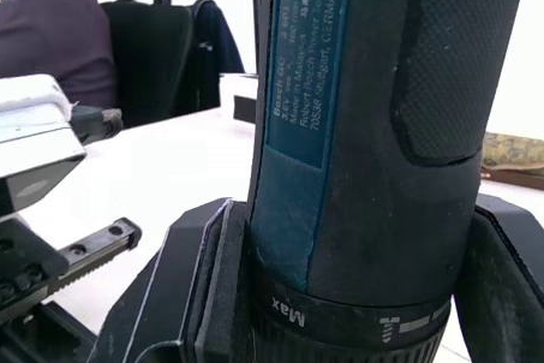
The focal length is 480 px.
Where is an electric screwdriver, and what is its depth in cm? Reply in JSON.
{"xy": [389, 16], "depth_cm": 5.7}
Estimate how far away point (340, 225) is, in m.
0.066
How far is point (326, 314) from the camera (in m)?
0.072
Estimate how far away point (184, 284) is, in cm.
6.5
